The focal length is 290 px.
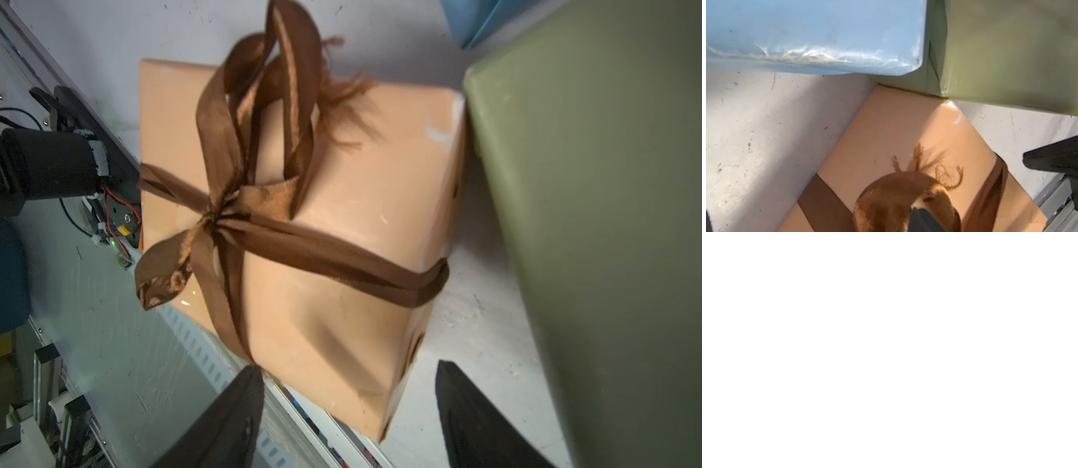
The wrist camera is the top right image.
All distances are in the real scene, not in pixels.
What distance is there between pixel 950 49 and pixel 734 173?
137 mm

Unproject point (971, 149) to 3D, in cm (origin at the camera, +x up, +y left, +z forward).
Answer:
(-1.5, -4.0, 18.0)

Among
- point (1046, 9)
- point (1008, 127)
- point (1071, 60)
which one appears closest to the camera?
point (1046, 9)

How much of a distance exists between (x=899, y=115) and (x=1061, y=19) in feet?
0.414

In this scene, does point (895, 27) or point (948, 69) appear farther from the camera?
point (948, 69)

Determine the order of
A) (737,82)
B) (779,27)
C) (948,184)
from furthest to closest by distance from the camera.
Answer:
(948,184), (737,82), (779,27)

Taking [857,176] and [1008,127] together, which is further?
[1008,127]

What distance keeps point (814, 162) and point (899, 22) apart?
4.44 inches

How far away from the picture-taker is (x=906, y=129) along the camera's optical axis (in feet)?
0.553

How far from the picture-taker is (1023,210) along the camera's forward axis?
0.725 feet

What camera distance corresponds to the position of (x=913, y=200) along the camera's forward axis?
14.2cm

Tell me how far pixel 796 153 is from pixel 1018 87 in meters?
0.143

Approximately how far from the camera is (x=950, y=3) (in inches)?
6.12

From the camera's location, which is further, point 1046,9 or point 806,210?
point 1046,9

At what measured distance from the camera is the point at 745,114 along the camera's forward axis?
0.155 m

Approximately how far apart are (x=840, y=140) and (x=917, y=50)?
0.097m

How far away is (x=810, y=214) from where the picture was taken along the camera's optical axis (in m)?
0.172

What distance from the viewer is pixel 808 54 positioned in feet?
0.307

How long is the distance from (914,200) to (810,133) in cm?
7.8

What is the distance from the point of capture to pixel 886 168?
161 millimetres

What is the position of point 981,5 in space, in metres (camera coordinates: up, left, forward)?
(0.057, -0.047, 0.167)

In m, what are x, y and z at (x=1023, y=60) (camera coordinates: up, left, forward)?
(0.034, -0.077, 0.201)

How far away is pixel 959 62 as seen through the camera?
0.537ft
